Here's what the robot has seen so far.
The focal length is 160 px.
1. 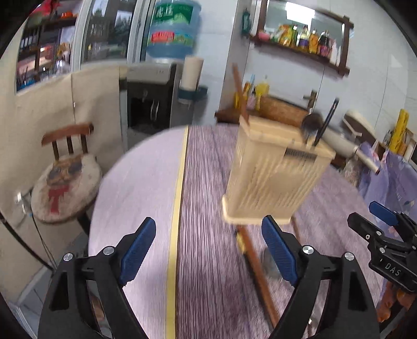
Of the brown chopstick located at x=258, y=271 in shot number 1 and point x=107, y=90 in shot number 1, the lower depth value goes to the brown chopstick located at x=258, y=271 in shot number 1.
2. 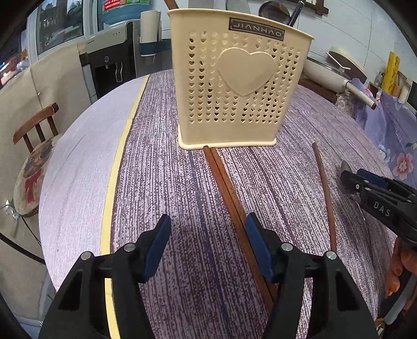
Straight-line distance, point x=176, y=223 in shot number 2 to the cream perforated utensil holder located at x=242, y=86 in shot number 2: 14.0 centimeters.
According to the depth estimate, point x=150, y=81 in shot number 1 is 64.6 centimeters from the camera.
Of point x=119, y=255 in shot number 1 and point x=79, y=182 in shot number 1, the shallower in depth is point x=119, y=255 in shot number 1.
